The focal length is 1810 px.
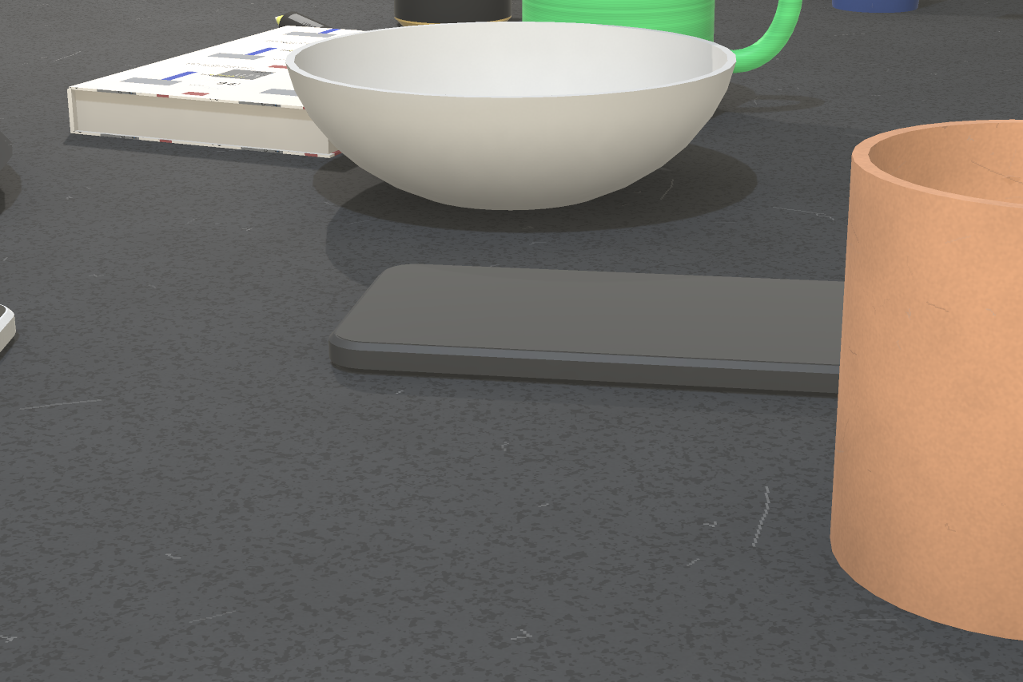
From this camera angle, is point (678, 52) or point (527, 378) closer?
point (527, 378)

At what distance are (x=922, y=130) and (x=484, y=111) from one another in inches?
8.86

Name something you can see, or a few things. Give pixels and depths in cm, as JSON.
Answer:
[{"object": "phone", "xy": [597, 329], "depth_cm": 47.0}]

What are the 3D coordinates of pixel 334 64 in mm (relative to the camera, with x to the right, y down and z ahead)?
(-66, -103, 673)

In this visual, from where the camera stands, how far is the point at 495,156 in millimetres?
579

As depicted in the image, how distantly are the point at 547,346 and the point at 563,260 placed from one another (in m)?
0.108

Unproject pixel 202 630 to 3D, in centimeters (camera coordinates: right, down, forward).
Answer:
(-5.6, 5.3, 33.0)

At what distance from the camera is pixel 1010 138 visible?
370 millimetres

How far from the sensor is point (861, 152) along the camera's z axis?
0.343 metres

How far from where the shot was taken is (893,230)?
0.322 meters

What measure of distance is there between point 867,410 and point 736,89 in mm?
512

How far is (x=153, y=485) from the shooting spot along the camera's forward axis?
39.4 cm

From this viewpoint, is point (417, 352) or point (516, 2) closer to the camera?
point (417, 352)

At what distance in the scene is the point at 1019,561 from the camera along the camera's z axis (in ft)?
1.053

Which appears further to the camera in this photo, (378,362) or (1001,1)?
(1001,1)

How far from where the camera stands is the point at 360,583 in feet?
1.143

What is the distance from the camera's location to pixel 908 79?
0.852 meters

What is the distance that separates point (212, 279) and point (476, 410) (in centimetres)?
13.9
